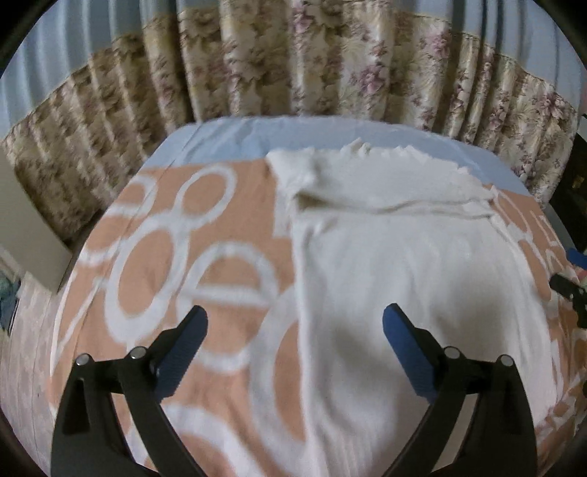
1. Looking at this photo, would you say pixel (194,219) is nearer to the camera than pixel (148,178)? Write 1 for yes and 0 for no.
1
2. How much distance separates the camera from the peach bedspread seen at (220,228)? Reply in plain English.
The camera is 28.5 centimeters from the peach bedspread seen at (220,228).
